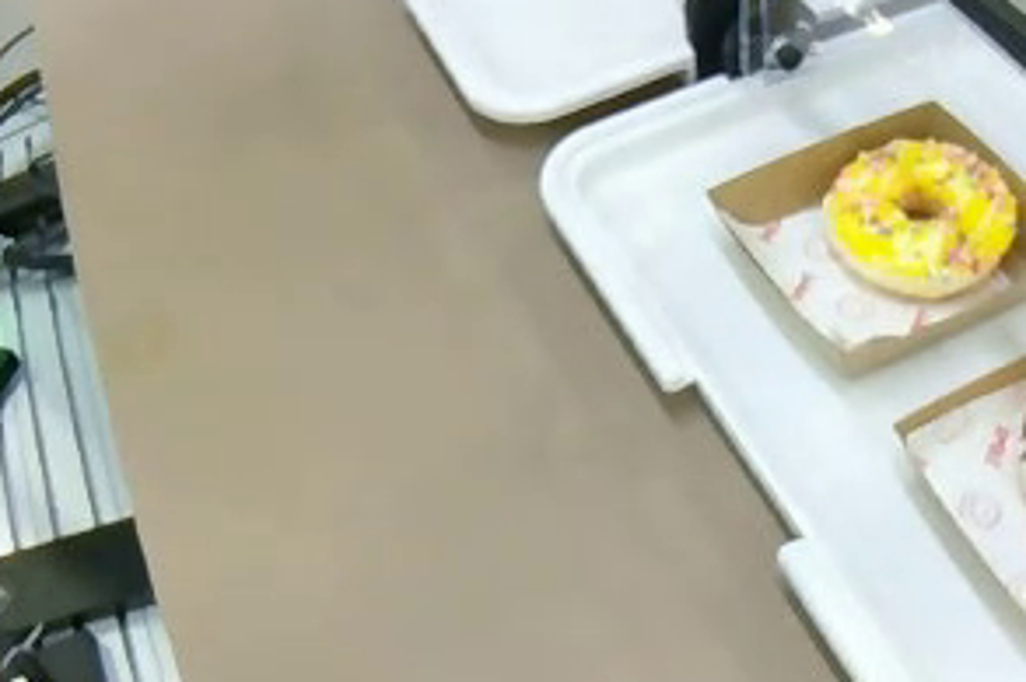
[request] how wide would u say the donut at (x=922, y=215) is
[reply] Just about 0.093m.
